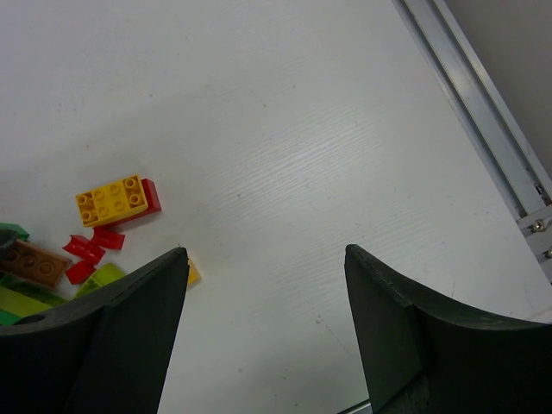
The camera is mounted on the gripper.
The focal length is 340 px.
The camera is separated from pixel (243, 373) by 0.328 m.
Comparing how far pixel (30, 323) and pixel (47, 186) are from the camera, the farther is pixel (47, 186).
A straight line from pixel (83, 16) to pixel (47, 186) would be 0.197 m long.
The picture puts pixel (83, 16) at a depth of 0.382 m.
